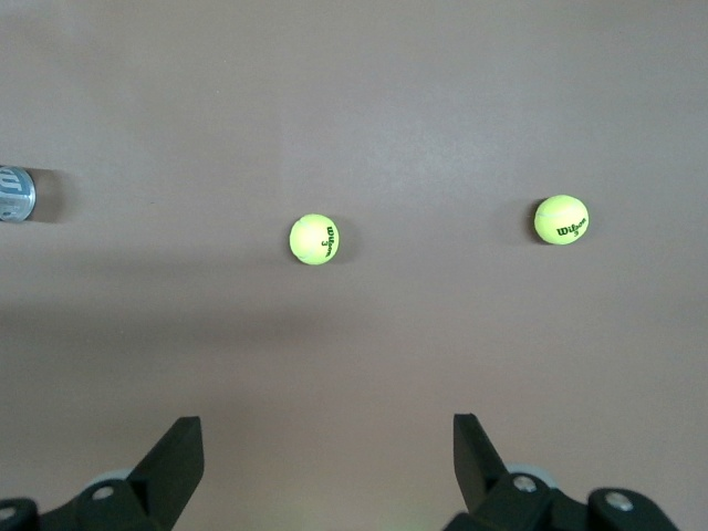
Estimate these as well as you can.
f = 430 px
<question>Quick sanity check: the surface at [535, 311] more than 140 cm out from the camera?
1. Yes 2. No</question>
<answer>2</answer>
